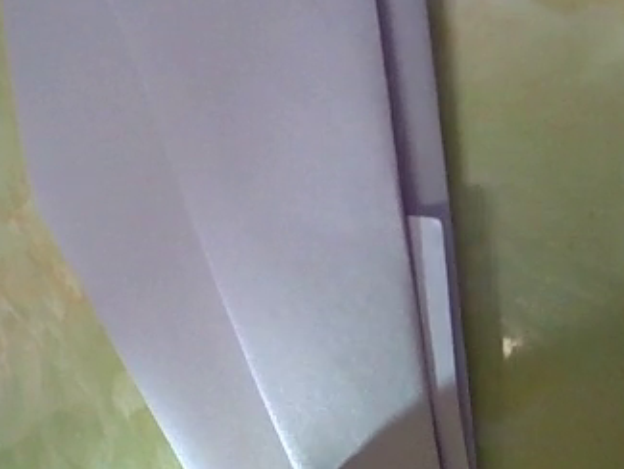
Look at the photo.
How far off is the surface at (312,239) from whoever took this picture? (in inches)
3.3 in from the camera.

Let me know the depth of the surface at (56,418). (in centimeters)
Approximately 15.9 cm.

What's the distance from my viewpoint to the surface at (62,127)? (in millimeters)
That's 130 mm.

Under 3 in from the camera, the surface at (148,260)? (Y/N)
N

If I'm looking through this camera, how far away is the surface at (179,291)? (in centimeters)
About 11.0 cm from the camera.

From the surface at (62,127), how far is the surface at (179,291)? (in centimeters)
Somewhere around 4.1 cm.

